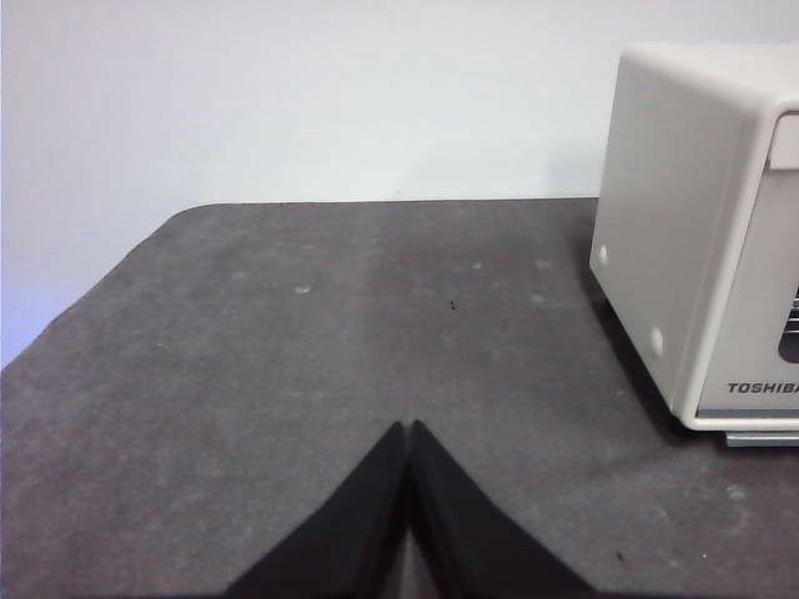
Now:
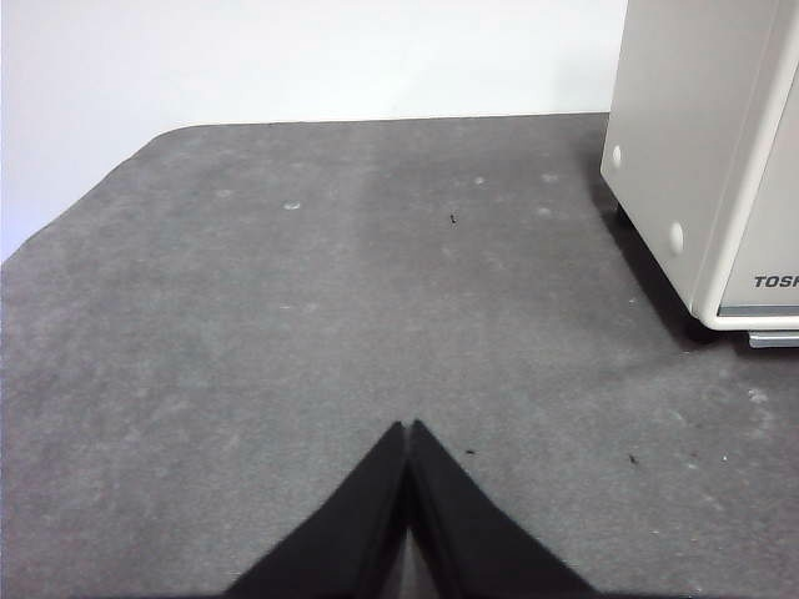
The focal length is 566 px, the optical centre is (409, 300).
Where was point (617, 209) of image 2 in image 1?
[605, 301]
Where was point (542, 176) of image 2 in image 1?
[535, 263]
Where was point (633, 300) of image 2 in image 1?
[621, 392]
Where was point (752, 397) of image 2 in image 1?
[730, 494]
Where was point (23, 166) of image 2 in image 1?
[44, 239]
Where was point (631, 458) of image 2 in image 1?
[618, 555]
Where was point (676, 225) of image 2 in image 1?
[656, 329]
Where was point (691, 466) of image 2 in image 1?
[673, 563]
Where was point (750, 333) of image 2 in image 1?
[727, 434]
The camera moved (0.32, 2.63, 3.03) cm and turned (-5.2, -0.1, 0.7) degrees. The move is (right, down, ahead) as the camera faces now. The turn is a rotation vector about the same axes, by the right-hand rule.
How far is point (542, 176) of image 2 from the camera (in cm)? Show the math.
Same point in image 1: (535, 263)
Lens distortion: small
With the camera's turn undone = (535, 263) rotated by (5.2, 0.1, -0.7) degrees = (537, 209)
Parallax in y = 209 - 176 = 33 px
Pixels from centre = 209 - 300 = -91 px
Depth = (focal length · move down - pixels from centre · move ahead) / parallax = (566 · 2.63 - (-91) · 3.03) / 33 = (1488.58 - (-275.73)) / 33 = 1764.31 / 33 = 53.5 cm
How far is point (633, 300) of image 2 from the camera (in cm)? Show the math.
Same point in image 1: (621, 392)
Lens distortion: small
With the camera's turn undone = (621, 392) rotated by (5.2, 0.1, -0.7) degrees = (621, 337)
Parallax in y = 337 - 300 = 37 px
Pixels from centre = 337 - 300 = 37 px
Depth = (focal length · move down - pixels from centre · move ahead) / parallax = (566 · 2.63 - 37 · 3.03) / 37 = (1488.58 - 112.11) / 37 = 1376.47 / 37 = 37.2 cm
